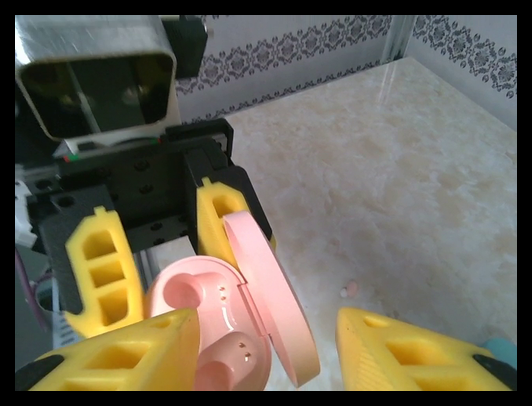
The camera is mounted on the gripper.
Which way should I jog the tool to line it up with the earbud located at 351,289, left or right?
right
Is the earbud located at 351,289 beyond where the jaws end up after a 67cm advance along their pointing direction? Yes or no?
No
